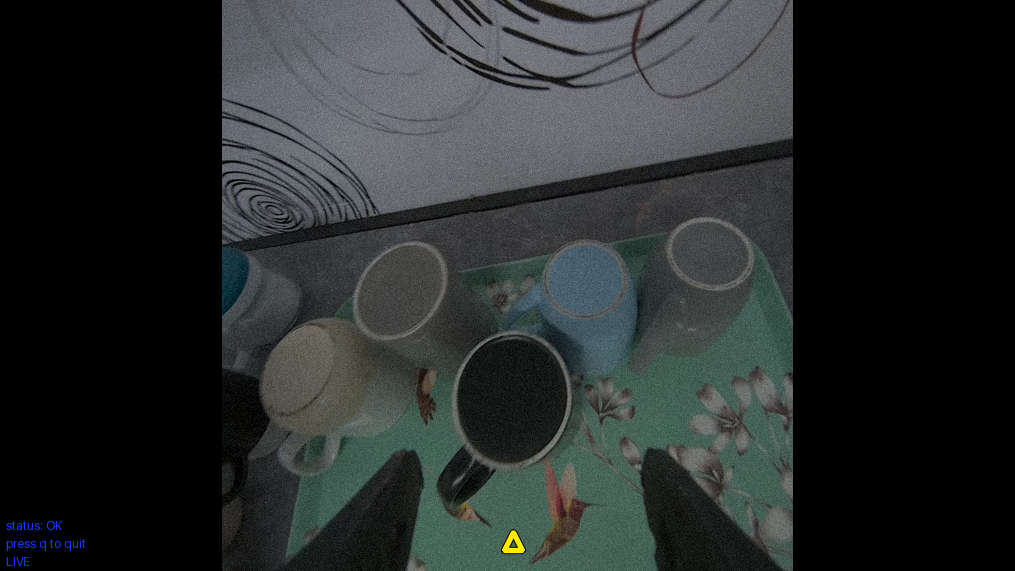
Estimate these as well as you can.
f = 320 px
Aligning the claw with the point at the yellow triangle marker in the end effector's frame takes 1 centimeter to the left and 20 centimeters down.
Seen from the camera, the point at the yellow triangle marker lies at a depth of 25 centimeters.
